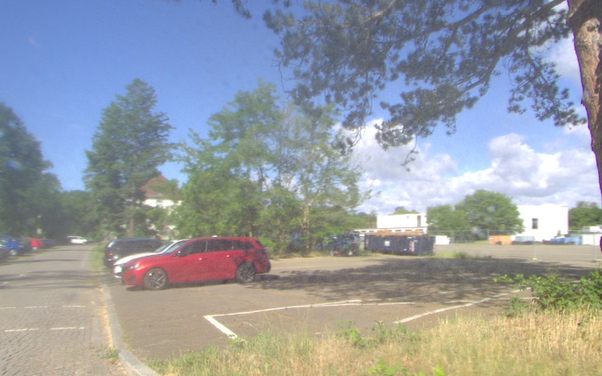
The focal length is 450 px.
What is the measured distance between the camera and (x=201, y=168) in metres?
25.5

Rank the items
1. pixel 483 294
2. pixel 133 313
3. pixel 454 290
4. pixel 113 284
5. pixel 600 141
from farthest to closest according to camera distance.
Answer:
1. pixel 113 284
2. pixel 454 290
3. pixel 483 294
4. pixel 133 313
5. pixel 600 141

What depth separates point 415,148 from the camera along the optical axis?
40.8ft

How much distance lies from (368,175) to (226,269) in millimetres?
18699

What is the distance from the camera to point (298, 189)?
32623 mm

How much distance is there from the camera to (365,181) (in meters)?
30.7

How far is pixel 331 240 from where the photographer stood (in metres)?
28.7

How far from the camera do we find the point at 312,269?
18.1 m

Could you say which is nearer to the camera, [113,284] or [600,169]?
[600,169]

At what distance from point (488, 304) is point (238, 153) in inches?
701

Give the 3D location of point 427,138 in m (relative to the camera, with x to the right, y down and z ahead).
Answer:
(3.46, -1.30, 12.53)

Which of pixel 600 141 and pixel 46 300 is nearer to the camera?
pixel 600 141

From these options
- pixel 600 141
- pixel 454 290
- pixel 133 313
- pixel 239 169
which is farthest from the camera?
pixel 239 169

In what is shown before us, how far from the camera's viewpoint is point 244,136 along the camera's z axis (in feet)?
87.5

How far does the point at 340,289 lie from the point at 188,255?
4.67 m

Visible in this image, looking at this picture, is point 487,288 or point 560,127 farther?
point 560,127

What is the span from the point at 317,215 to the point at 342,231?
2982mm

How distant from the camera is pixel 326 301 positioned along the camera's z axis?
979 cm

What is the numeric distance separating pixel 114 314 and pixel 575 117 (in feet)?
42.5

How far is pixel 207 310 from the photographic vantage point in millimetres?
8992

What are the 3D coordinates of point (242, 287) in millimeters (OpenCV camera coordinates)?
(-1694, 2755, 12819)

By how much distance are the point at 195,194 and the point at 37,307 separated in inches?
587

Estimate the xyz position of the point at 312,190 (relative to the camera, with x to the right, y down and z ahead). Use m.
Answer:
(0.81, 0.20, 32.99)
